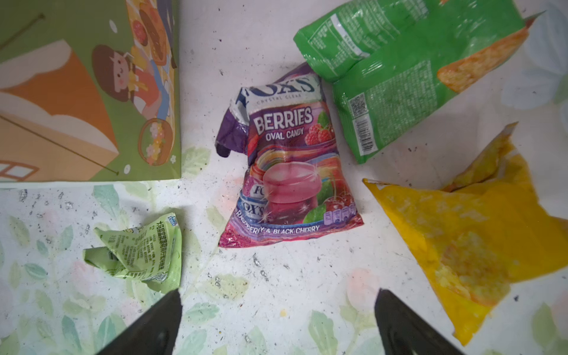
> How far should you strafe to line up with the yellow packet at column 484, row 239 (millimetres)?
right 117 millimetres
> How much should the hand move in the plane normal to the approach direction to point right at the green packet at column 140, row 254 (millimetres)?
left 133 millimetres and down 55 millimetres
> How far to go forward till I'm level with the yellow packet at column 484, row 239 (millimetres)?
approximately 25 millimetres
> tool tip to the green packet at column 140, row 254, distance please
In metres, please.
approximately 0.169 metres
